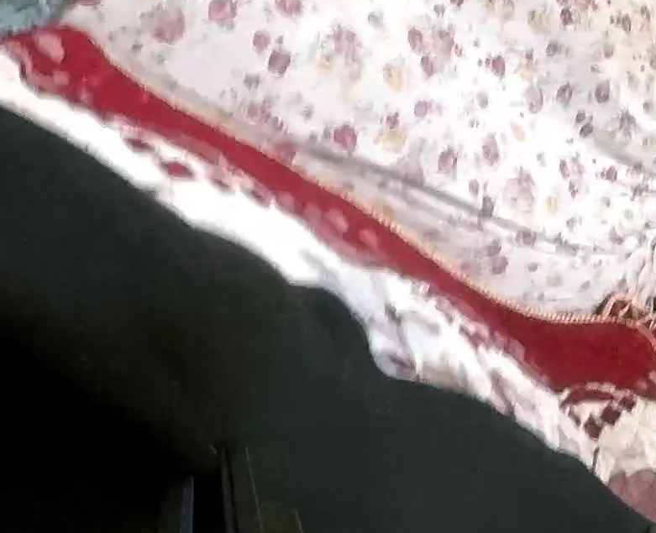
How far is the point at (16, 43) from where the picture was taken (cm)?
27.5 centimetres
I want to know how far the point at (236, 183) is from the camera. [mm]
354 millimetres
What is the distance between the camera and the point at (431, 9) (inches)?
19.5 inches
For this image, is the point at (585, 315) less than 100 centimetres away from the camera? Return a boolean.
True
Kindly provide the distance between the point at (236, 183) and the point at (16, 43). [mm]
182 millimetres
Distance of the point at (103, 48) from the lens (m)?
0.388 metres
